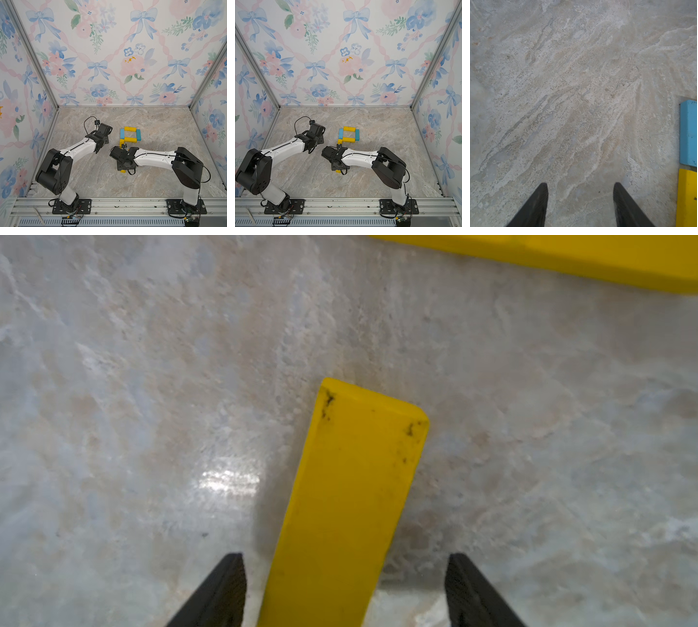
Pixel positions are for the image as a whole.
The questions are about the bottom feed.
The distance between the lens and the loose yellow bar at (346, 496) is 8.6cm.
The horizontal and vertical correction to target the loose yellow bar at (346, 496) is 0.1cm left and 2.5cm up.
